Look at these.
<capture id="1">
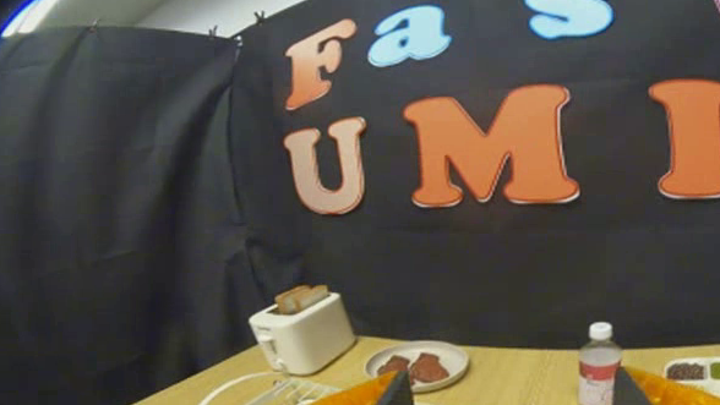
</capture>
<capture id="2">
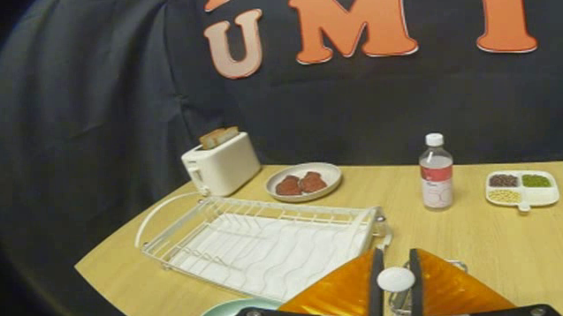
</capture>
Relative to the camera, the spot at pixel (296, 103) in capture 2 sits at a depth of 85.0 cm.
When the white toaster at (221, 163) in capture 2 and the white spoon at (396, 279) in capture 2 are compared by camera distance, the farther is the white toaster.
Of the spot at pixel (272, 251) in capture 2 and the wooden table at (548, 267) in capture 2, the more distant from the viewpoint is the spot at pixel (272, 251) in capture 2.
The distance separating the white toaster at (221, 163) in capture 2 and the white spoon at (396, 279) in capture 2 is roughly 69.2 cm.
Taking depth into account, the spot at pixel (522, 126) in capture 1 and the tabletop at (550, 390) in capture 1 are 53.4 cm apart.
